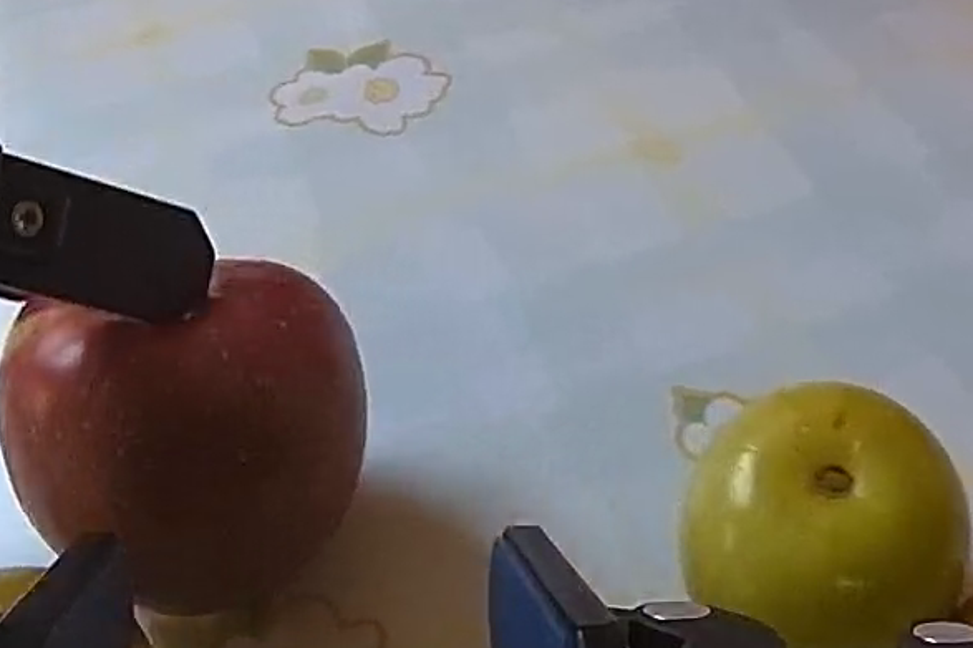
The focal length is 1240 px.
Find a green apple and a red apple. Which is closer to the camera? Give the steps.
Green apple: at (822, 516), depth ≈ 16.4 cm
Red apple: at (204, 441), depth ≈ 18.5 cm
Comparison: 16.4 < 18.5
Closer: green apple
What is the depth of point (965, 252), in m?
0.239
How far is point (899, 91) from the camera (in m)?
0.279
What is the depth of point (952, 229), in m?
0.244
